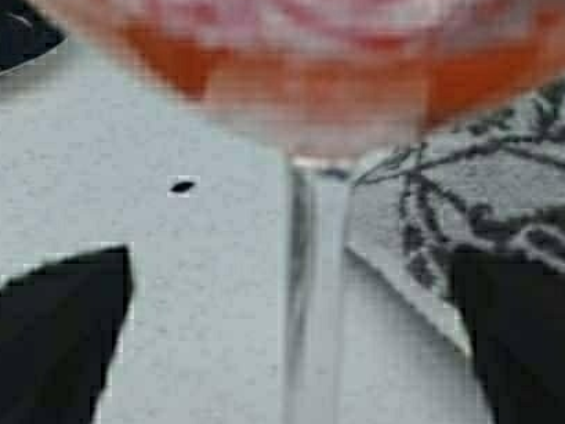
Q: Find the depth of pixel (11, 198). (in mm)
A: 336mm
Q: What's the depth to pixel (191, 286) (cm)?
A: 28.1cm
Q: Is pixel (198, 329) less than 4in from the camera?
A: no
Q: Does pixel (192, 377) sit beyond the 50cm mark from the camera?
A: no
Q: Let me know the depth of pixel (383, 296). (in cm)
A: 27.3cm
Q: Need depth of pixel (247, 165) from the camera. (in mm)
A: 355mm
